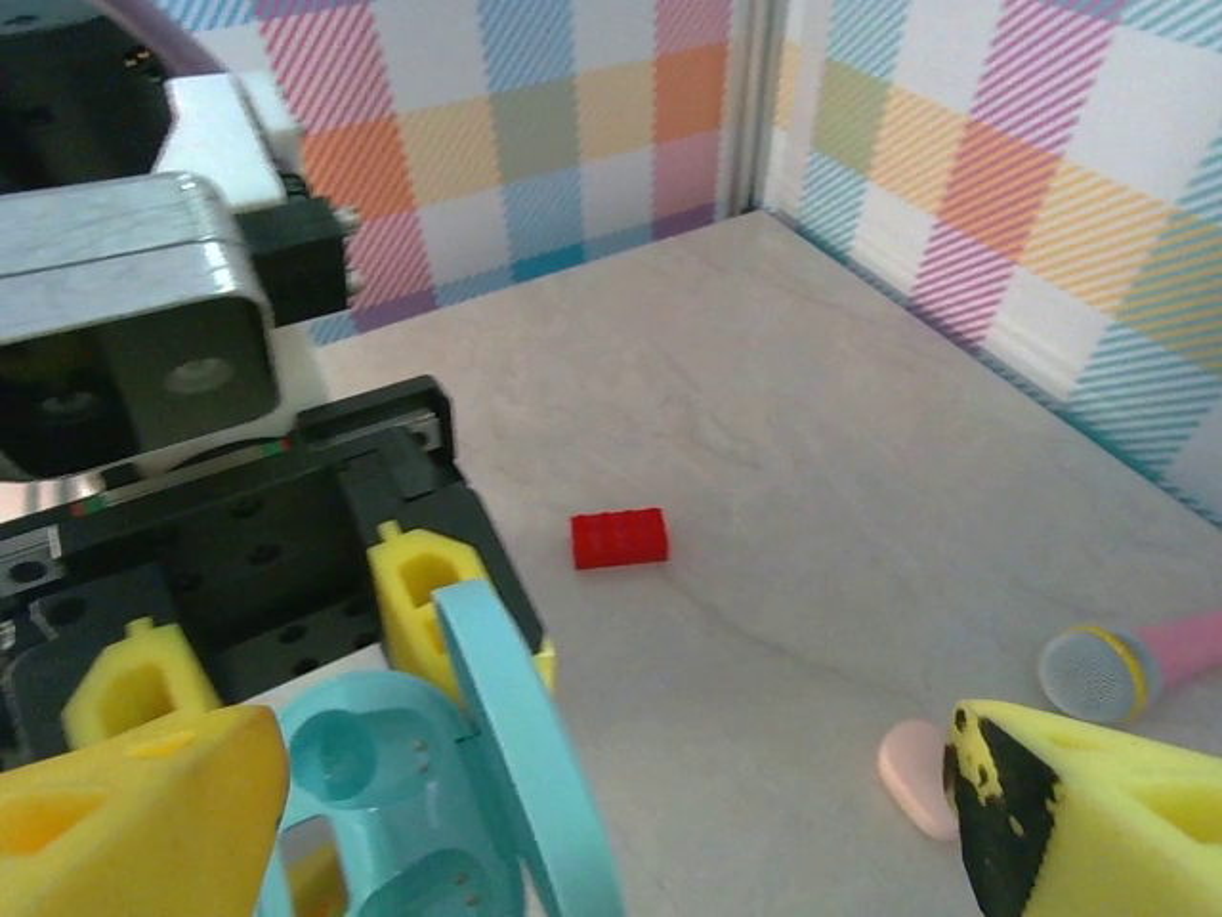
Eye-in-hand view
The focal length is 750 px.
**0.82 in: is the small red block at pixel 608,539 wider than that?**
Yep.

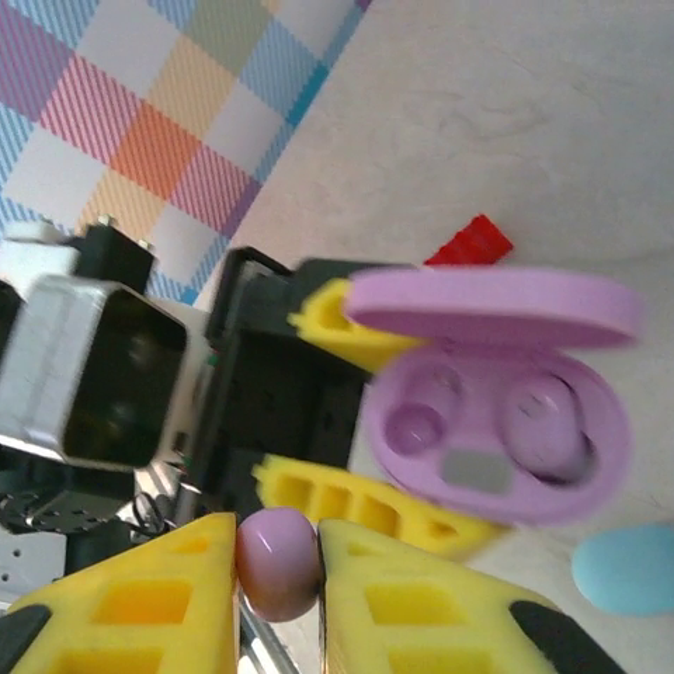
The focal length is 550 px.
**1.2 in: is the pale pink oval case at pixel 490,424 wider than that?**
Yep.

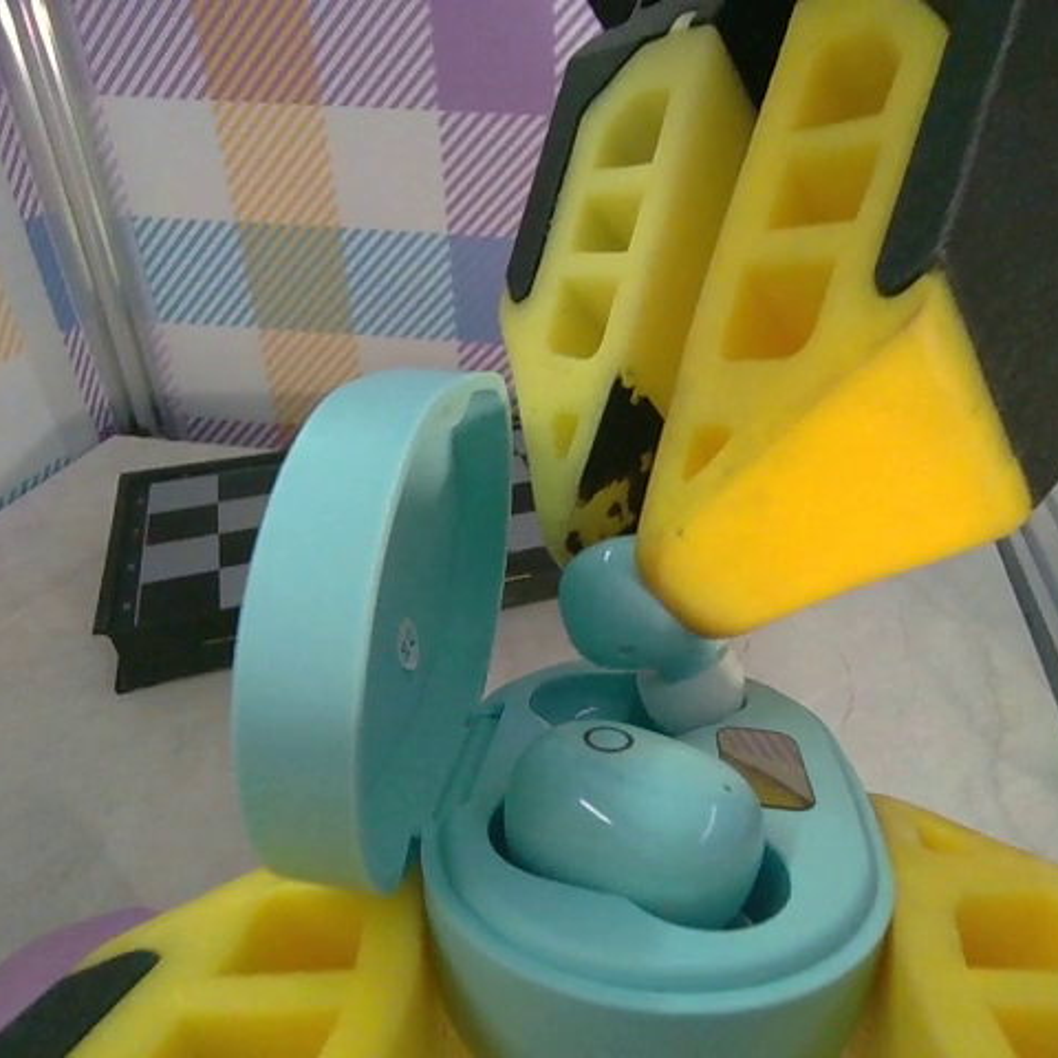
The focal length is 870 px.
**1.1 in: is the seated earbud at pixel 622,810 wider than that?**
Nope.

